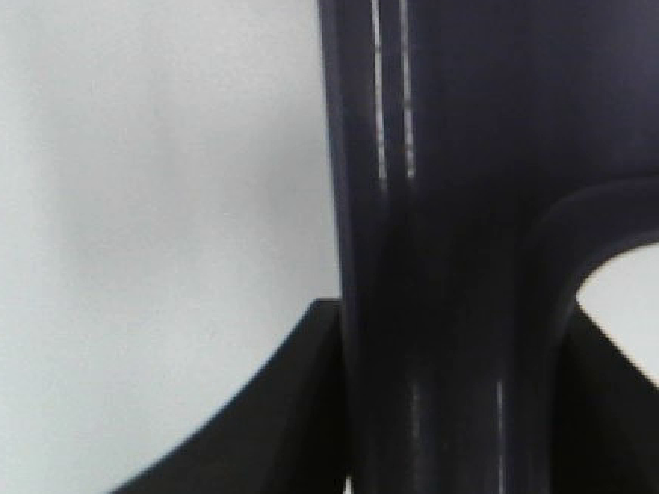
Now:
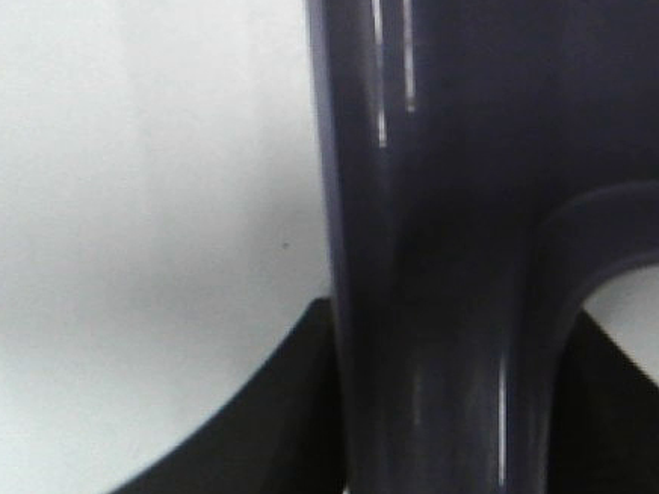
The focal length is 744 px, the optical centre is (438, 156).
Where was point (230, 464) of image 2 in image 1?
on the gripper
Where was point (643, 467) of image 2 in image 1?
on the gripper
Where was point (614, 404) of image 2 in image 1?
on the gripper
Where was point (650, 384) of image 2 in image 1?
on the gripper
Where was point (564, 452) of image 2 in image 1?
on the gripper
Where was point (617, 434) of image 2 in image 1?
on the gripper
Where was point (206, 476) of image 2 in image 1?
on the gripper
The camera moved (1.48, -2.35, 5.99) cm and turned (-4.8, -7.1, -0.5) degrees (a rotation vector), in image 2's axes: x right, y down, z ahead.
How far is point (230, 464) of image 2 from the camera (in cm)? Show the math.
Match in image 1: it moves with the camera, so can't triangulate
Depth by eye ≈ 7.3 cm
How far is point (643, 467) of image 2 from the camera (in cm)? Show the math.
Match in image 1: it moves with the camera, so can't triangulate
Depth by eye ≈ 7.2 cm
